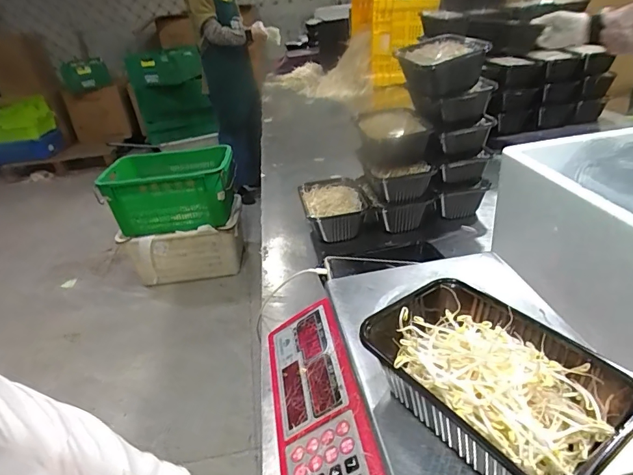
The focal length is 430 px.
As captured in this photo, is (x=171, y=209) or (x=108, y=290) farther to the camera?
(x=108, y=290)

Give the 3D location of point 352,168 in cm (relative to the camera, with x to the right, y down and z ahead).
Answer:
(9.2, -17.4, 111.6)

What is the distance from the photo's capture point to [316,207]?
0.861 metres

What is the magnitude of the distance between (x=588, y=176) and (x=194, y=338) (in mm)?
1796

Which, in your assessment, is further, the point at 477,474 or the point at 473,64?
the point at 473,64

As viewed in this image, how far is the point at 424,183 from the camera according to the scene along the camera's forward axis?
884 mm

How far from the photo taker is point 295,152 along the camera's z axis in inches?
55.55

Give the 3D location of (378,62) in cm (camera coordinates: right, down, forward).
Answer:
(32.5, -91.4, 231.7)

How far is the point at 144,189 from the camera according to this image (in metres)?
2.088

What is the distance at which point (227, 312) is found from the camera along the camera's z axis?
6.607 feet

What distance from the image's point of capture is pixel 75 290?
2.543 meters

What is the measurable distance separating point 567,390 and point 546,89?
42.97 inches

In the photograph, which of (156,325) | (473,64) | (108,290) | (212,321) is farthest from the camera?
(108,290)

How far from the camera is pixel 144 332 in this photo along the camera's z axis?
2.182m

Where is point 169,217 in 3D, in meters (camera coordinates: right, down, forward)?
(-0.739, -0.098, 2.178)

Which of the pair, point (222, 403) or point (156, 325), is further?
point (156, 325)

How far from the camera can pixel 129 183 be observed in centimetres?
211.8

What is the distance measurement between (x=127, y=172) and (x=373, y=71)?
1.388 metres

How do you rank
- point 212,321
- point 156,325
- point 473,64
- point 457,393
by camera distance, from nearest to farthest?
point 457,393 → point 473,64 → point 212,321 → point 156,325

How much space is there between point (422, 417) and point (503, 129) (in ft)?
3.778

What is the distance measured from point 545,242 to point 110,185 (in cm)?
204.4

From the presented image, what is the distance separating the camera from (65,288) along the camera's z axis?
2.539m

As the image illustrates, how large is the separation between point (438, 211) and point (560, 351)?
0.567 meters
